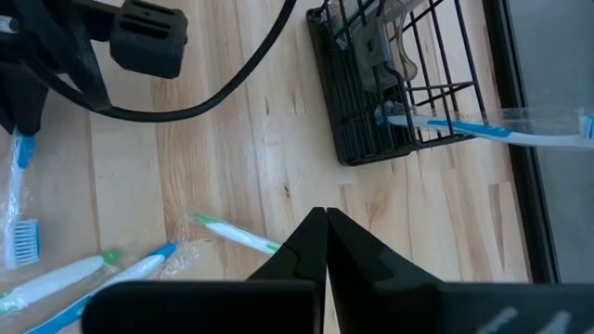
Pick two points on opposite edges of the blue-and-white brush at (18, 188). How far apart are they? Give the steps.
Actual size ≈ 8.6 cm
Opposite edges: (16, 135), (23, 264)
Size in the image = √((23 − 16)² + (264 − 135)²) = 129 px
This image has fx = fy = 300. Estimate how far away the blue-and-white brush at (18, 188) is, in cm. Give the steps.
Depth = focal length × actual size ÷ size in the image = 300 × 8.6 ÷ 129 = 20.0 cm
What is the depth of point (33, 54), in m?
0.149
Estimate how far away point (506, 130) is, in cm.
19.7
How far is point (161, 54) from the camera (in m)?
0.151
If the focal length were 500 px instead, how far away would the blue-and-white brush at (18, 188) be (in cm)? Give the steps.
Depth = focal length × actual size ÷ size in the image = 500 × 8.6 ÷ 129 = 33.3 cm
